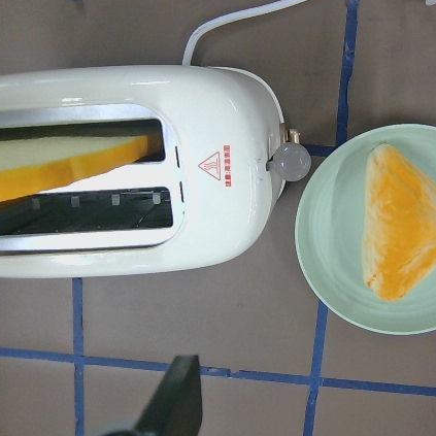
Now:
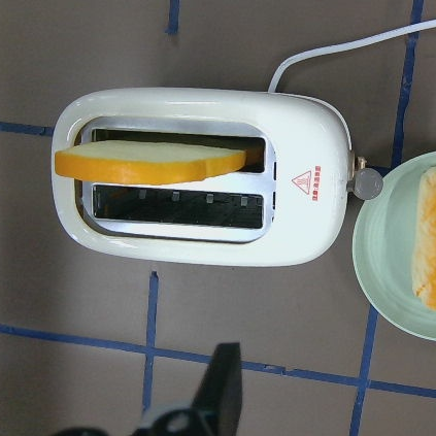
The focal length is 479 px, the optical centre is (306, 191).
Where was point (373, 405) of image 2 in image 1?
[327, 404]
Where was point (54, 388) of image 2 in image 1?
out of view
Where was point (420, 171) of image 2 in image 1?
[367, 150]
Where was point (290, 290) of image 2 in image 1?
[230, 286]
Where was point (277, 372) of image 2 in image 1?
[221, 375]
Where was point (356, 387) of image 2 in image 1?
[307, 385]
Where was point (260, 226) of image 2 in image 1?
[171, 223]
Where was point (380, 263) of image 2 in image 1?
[328, 252]
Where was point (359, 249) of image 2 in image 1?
[303, 239]
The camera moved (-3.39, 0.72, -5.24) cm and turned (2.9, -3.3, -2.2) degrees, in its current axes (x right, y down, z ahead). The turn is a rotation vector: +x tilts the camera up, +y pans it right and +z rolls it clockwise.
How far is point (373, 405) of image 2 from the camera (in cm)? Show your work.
Match in image 1: (327, 404)
Lens distortion: small
Corrected for the turn = (327, 404) rotated by (-2.9, 3.3, 2.2) degrees = (347, 436)
Disparity in y = 436 - 405 = 31 px
Pixels from centre = 436 - 191 = 245 px
Depth = (focal length * move down - pixels from centre * move ahead) / disparity = (479 * 0.72 - 245 * (-5.24)) / 31 = (344.88 - (-1283.8)) / 31 = 1628.68 / 31 = 52.5 cm
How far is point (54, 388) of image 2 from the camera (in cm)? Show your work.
Match in image 1: out of view, so can't triangulate
Depth by eye ~ 55.5 cm
